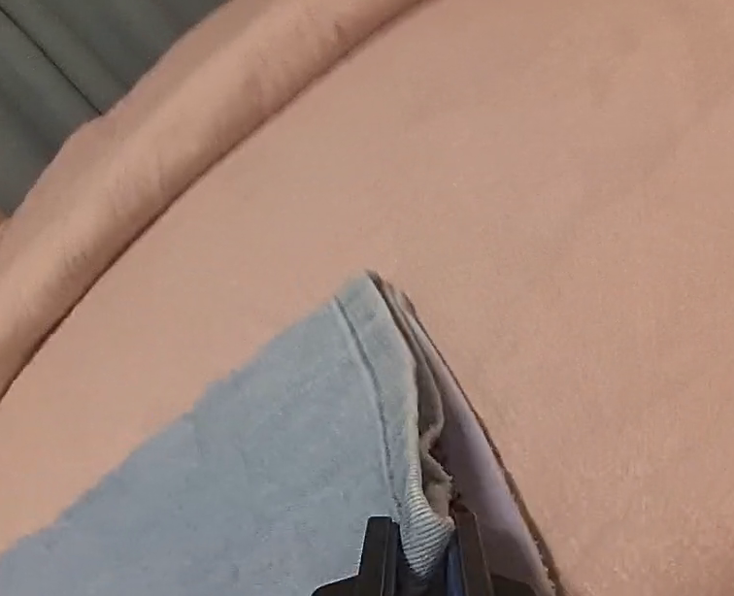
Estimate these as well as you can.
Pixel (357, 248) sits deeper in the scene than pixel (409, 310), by 5.8 centimetres.
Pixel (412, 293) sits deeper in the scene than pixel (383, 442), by 5.6 centimetres.
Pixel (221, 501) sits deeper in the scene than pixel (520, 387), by 3.7 centimetres.
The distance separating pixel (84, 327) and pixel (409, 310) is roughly 41.5 centimetres.
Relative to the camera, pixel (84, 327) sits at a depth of 52.2 centimetres.
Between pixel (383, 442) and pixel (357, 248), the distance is 12.5 centimetres.
